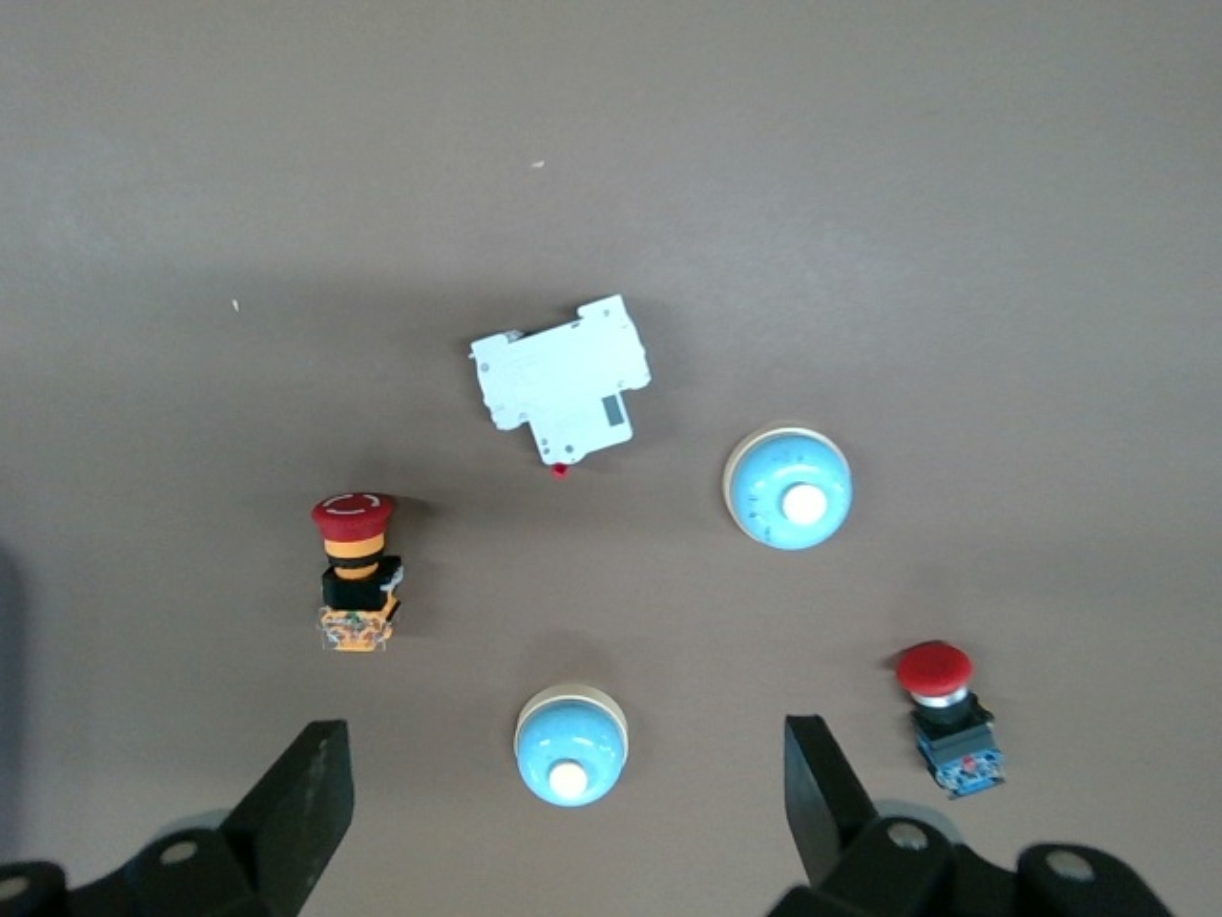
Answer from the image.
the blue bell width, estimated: 2.4 in
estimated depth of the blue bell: 15.1 in
